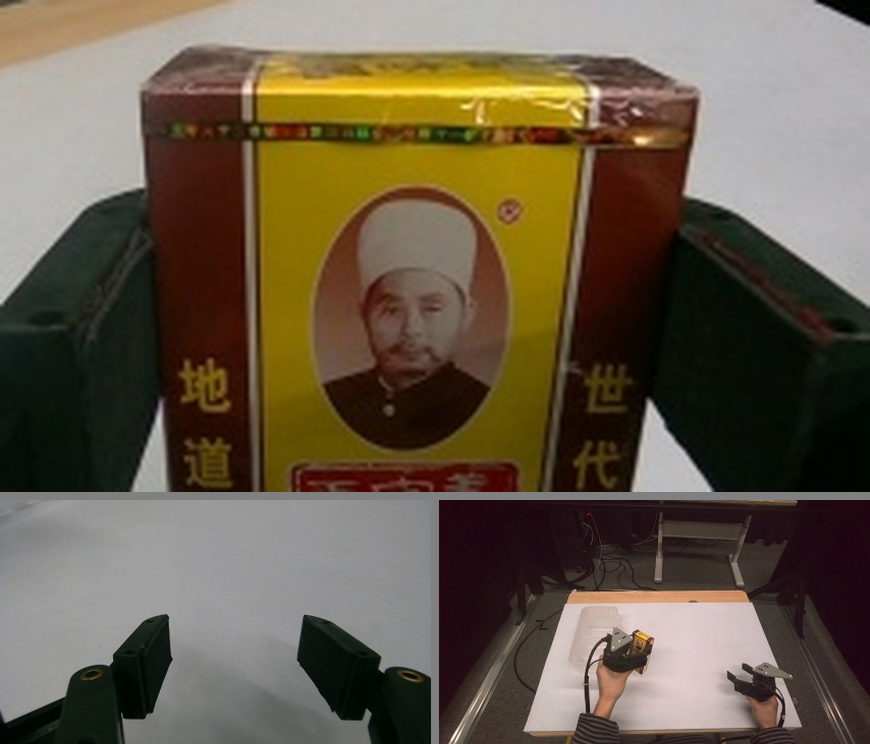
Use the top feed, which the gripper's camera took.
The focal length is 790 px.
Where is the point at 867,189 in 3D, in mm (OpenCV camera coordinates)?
(196, -27, 387)

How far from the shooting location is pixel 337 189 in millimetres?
80

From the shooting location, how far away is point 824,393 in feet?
0.23

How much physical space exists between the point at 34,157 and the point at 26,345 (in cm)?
29.8

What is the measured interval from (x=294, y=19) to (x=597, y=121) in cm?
36.9

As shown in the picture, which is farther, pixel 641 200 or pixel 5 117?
pixel 5 117

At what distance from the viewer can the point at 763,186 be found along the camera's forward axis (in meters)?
0.38

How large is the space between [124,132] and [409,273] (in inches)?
11.62

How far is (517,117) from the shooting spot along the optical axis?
3.16 inches

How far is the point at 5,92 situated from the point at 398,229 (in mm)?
339

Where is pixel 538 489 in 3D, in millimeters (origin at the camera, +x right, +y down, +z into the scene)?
(12, 28, 96)

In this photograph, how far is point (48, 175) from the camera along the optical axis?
1.031ft

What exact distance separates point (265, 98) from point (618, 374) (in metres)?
0.05

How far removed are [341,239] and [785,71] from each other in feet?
1.41

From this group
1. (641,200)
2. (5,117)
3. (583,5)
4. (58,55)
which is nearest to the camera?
(641,200)

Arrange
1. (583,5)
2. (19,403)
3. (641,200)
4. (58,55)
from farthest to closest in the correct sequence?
(583,5) > (58,55) > (641,200) > (19,403)

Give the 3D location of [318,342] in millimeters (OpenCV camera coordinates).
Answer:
(-13, 10, 86)

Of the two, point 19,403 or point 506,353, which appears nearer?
point 19,403

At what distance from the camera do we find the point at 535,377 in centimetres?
9.1

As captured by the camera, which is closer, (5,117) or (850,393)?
(850,393)

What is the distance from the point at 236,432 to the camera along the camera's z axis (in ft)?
0.29

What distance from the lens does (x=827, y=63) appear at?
18.18 inches

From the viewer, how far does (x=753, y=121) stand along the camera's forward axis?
1.353ft
